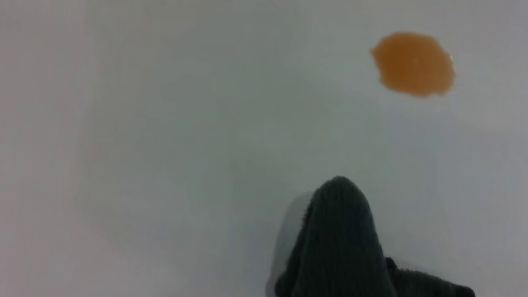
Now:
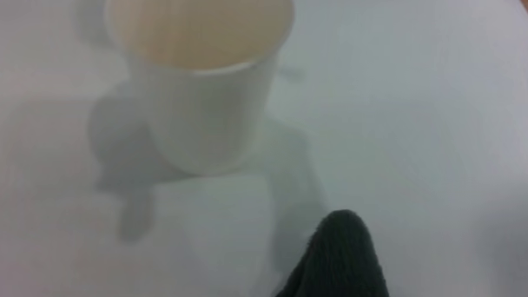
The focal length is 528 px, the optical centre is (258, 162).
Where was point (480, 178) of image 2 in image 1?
out of view
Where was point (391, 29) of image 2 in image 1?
out of view
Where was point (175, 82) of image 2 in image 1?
out of view
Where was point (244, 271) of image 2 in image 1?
out of view
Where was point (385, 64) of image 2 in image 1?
out of view
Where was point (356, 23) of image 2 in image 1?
out of view
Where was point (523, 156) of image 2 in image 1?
out of view
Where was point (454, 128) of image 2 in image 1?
out of view
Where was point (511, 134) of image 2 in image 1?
out of view
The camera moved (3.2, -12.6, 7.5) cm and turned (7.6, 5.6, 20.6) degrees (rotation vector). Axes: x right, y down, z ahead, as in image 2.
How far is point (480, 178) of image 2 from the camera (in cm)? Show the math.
Match in image 1: out of view, so can't triangulate
Depth ≈ 26.3 cm
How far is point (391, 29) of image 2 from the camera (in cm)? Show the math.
Match in image 1: out of view, so can't triangulate
Depth ≈ 31.9 cm
